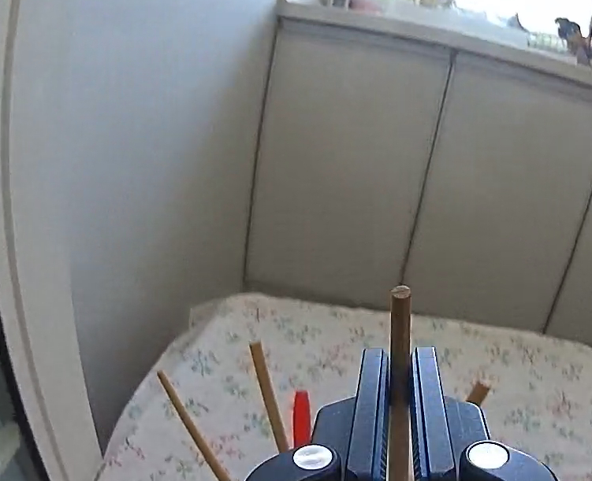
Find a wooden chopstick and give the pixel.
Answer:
[397, 441]

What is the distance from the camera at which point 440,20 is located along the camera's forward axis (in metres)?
1.456

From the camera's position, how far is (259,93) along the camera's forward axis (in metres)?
1.068

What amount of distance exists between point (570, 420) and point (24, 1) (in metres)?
0.684

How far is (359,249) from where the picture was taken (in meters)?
1.174

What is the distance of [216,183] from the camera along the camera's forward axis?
94.7 cm

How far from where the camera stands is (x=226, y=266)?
3.681 ft

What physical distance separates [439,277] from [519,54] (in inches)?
22.27

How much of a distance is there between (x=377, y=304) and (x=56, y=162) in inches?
40.27

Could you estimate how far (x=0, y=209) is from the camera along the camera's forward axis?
0.768 ft

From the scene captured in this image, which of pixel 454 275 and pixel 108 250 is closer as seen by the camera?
pixel 108 250

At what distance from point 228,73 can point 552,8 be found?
1.033 metres

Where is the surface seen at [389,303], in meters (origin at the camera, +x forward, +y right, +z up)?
(1.205, 0.233, -0.160)

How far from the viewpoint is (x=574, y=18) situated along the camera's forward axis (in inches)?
47.00

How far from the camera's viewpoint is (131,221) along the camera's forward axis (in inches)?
25.52

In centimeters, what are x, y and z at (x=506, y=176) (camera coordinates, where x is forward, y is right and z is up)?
(102.7, 47.5, 14.8)

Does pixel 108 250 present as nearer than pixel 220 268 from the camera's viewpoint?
Yes

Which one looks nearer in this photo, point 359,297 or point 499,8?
point 359,297
